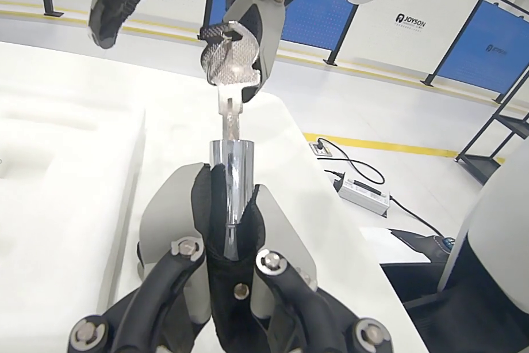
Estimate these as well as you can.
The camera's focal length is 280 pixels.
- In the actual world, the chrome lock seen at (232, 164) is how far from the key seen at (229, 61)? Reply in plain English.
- They're about 4.5 centimetres apart.
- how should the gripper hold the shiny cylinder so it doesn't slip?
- Keep a firm, even grip on both sides, since its smooth metal surface could slide.
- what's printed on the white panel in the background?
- A logo with the word JOYSON
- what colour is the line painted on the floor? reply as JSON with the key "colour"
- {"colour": "yellow"}
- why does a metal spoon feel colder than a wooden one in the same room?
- Metal conducts heat away from your hand faster than wood does.
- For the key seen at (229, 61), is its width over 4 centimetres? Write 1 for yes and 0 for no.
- 0
